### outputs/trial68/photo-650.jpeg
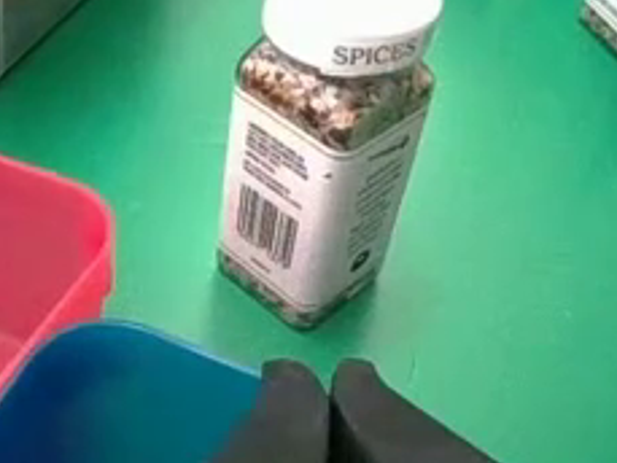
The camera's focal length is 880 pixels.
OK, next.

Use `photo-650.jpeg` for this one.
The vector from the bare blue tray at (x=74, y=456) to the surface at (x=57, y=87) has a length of 19 centimeters.
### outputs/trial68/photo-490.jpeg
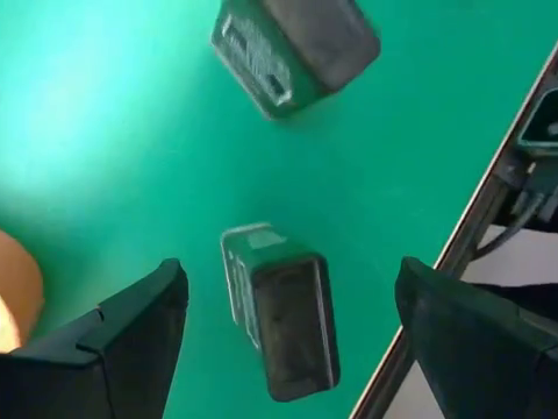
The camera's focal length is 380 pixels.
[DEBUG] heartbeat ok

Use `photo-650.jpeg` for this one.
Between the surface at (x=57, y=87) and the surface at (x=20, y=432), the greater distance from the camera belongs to the surface at (x=57, y=87).
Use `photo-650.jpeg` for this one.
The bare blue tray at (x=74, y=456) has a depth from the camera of 21 centimeters.
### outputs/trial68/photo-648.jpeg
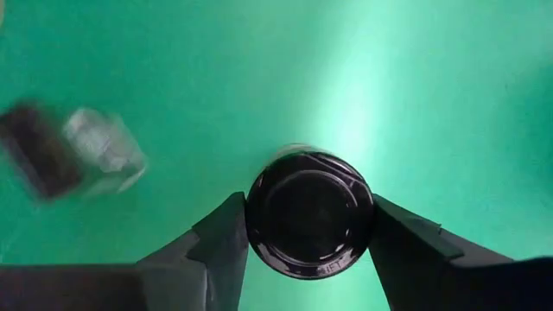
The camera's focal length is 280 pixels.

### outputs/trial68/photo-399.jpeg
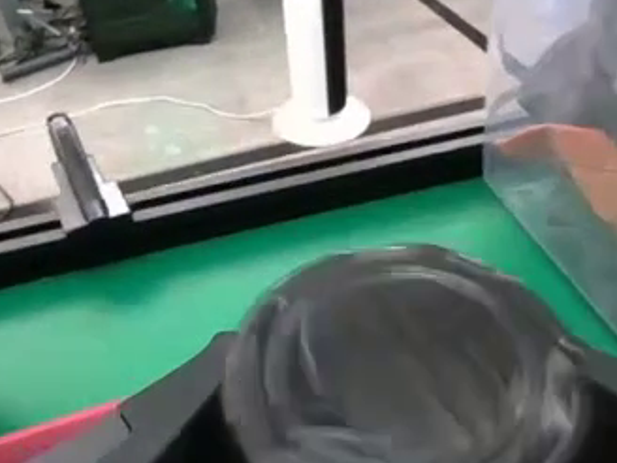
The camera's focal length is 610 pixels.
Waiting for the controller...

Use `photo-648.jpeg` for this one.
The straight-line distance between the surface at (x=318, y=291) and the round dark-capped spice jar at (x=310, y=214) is 18 centimeters.
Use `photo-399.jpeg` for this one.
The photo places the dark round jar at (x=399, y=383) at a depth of 7 centimeters.
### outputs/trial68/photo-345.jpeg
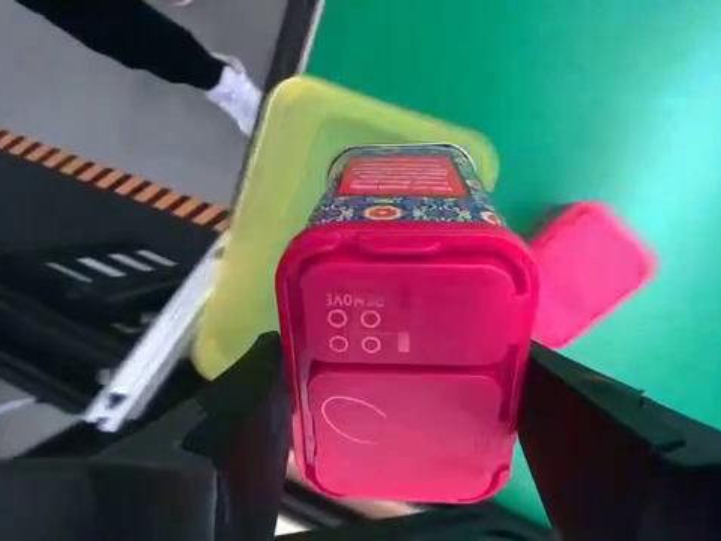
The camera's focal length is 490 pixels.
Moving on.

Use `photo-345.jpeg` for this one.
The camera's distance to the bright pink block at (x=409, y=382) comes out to 9 centimeters.
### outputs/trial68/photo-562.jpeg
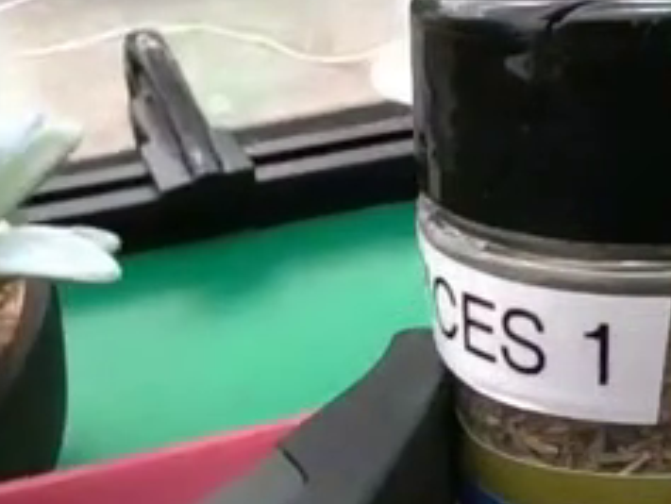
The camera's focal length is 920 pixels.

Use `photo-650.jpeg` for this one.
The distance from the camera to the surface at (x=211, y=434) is 21 centimeters.
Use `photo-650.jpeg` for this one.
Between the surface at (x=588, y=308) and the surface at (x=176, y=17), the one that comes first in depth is the surface at (x=588, y=308).
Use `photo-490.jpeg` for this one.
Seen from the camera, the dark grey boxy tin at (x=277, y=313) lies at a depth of 14 centimeters.
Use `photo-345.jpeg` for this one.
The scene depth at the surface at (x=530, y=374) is 9 centimeters.
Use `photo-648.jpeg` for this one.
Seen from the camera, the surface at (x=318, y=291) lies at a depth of 25 centimeters.
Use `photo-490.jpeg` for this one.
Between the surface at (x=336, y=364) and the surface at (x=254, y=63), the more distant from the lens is the surface at (x=254, y=63).
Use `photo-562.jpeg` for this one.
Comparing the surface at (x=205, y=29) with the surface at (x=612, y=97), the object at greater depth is the surface at (x=205, y=29).
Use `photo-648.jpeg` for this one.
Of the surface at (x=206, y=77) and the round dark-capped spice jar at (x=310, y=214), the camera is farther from the surface at (x=206, y=77).
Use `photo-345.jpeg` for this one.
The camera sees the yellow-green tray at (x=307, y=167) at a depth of 27 centimeters.
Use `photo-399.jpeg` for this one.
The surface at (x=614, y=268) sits 19 centimeters from the camera.
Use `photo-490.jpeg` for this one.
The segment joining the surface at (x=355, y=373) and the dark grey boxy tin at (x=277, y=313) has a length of 14 centimeters.
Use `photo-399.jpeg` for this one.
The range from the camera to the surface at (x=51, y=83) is 238 centimeters.
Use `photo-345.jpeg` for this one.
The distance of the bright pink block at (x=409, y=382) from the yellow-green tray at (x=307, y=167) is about 20 centimeters.
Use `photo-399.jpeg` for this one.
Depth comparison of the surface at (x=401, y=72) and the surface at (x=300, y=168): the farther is the surface at (x=401, y=72).
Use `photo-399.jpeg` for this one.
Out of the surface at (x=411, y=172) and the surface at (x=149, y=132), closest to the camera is the surface at (x=411, y=172).
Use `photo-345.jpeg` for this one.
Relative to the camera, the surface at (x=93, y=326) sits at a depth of 38 centimeters.
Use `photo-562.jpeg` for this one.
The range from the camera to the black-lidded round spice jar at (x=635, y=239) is 7 centimeters.
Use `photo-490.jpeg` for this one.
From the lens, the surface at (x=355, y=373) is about 25 centimeters away.
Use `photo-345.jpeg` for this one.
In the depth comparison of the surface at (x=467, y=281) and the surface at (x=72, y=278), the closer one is the surface at (x=467, y=281).
